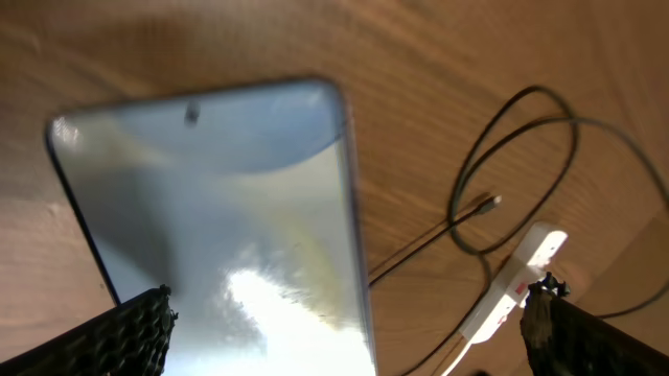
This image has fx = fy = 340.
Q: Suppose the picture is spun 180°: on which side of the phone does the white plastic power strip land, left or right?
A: Left
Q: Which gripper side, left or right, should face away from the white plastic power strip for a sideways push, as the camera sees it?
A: Left
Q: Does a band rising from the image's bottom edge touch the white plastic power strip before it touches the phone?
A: Yes
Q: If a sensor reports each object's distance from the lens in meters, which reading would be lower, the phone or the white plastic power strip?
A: The phone
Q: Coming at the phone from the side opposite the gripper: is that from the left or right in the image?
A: Left
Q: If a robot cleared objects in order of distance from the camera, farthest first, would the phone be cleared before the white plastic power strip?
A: No
